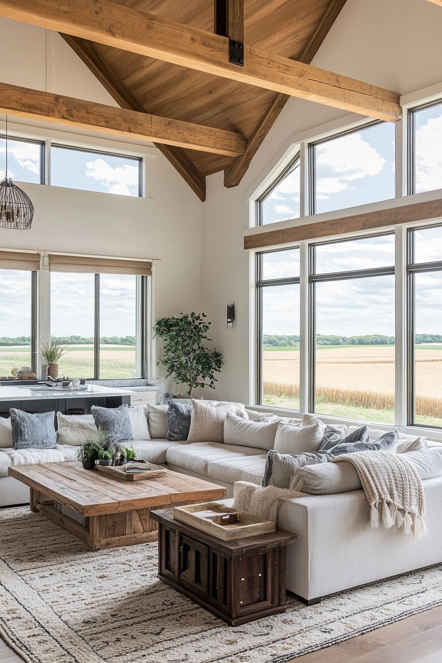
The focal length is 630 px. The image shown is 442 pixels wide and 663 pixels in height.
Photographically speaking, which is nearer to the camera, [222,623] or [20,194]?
[222,623]

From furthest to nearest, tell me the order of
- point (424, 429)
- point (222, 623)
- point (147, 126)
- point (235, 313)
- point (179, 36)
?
point (235, 313) → point (147, 126) → point (424, 429) → point (179, 36) → point (222, 623)

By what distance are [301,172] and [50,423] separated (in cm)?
434

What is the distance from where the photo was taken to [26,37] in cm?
828

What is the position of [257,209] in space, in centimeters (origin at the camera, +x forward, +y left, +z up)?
(888, -51, 173)

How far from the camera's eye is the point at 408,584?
3.84 m

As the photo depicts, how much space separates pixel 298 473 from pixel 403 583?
0.99 meters

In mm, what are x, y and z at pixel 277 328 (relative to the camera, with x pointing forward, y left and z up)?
(8562, -781, 37)

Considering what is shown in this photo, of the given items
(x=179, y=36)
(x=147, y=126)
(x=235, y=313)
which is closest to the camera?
(x=179, y=36)

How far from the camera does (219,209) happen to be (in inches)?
375

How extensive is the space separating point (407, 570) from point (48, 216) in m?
6.61

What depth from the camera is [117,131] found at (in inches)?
296

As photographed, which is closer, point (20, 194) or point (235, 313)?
point (20, 194)

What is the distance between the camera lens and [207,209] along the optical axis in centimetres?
983

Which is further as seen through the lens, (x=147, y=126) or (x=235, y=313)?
(x=235, y=313)

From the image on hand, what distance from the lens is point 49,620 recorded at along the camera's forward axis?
3.29 m

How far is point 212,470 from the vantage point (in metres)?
5.60

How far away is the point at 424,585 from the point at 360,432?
1.09 m

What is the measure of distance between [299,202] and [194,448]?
11.9ft

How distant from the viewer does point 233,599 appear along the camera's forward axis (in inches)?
127

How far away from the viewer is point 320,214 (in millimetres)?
7527

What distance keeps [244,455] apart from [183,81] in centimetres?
510

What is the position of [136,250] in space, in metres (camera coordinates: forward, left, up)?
(9.34, 1.26, 1.20)
